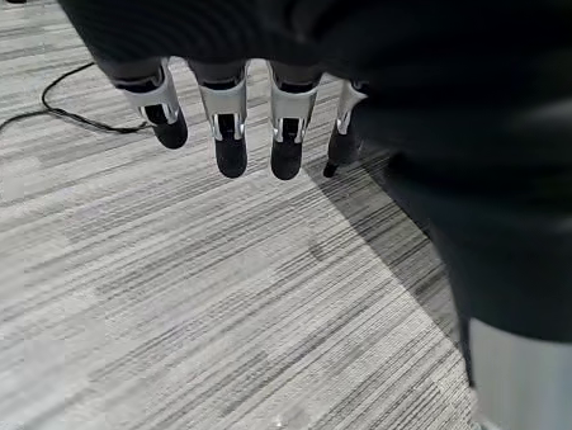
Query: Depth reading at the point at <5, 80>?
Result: 739 mm.
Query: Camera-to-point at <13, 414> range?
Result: 463 mm.
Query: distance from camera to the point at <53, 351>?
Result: 513 mm.
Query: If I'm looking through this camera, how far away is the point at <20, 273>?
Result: 556 mm.
